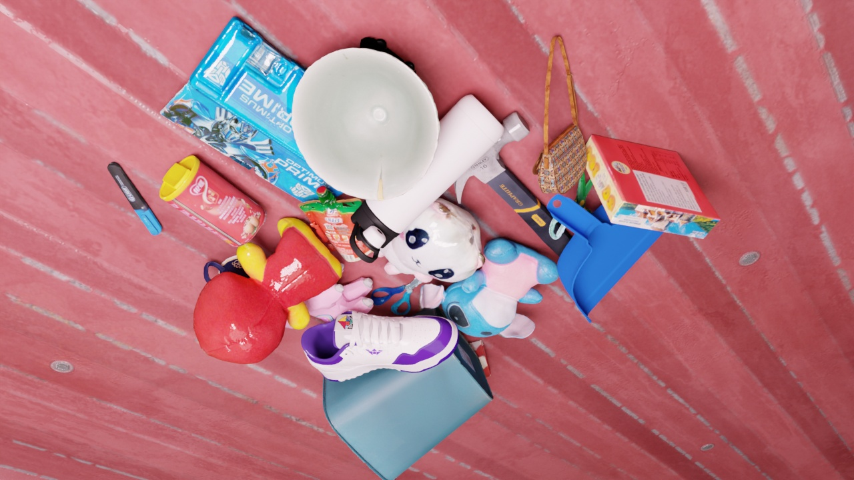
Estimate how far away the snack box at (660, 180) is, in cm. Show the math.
Opposite edges: (588, 139), (718, 221)
True size across the view ≈ 20.3 cm
Size in pixels = sqrt((718 - 588)^2 + (221 - 139)^2) = 154 px
Focal length ≈ 610 px
Distance from the camera = focal length * true size / size in pixels = 610 * 20.3 / 154 = 80.4 cm
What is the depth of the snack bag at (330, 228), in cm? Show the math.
Opposite edges: (319, 187), (360, 260)
True size across the view ≈ 11.5 cm
Size in pixels = sqrt((360 - 319)^2 + (260 - 187)^2) = 84 px
Distance from the camera = focal length * true size / size in pixels = 610 * 11.5 / 84 = 83.5 cm
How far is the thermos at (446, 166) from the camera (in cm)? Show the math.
Opposite edges: (352, 247), (488, 110)
True size across the view ≈ 24.0 cm
Size in pixels = sqrt((488 - 352)^2 + (247 - 110)^2) = 193 px
Distance from the camera = focal length * true size / size in pixels = 610 * 24.0 / 193 = 75.9 cm
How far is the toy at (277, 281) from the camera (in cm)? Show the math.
Opposite edges: (202, 348), (323, 244)
True size across the view ≈ 21.8 cm
Size in pixels = sqrt((323 - 202)^2 + (348 - 244)^2) = 160 px
Distance from the camera = focal length * true size / size in pixels = 610 * 21.8 / 160 = 83.1 cm
